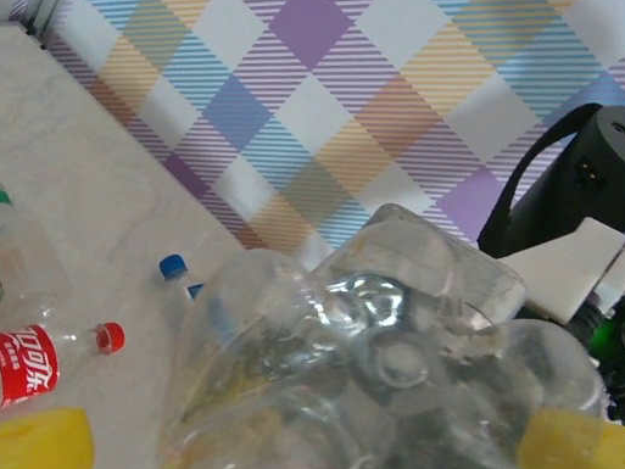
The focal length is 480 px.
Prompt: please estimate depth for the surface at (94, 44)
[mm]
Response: 768 millimeters

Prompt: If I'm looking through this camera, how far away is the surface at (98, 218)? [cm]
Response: 59.2 centimeters

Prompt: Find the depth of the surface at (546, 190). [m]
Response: 0.184 meters

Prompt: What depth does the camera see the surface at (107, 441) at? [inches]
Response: 17.3 inches

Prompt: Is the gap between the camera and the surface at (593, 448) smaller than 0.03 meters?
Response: no

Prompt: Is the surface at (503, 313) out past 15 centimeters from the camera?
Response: no

